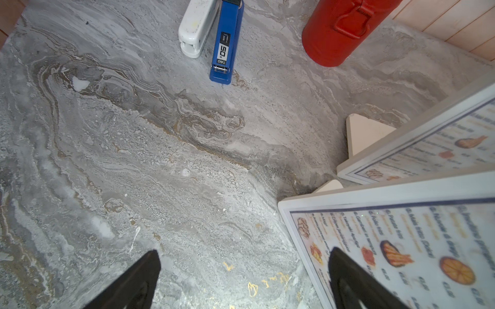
How should the gripper move sideways to get away from the blue stapler located at [226, 45]: to the left or to the right?
1) right
2) left
1
Are my jaws positioned on the right of the white stapler located at [196, 26]?
1) Yes
2) No
1
Would going 13 cm forward take the gripper's fingertips beyond the white stapler located at [196, 26]?
1) Yes
2) No
2
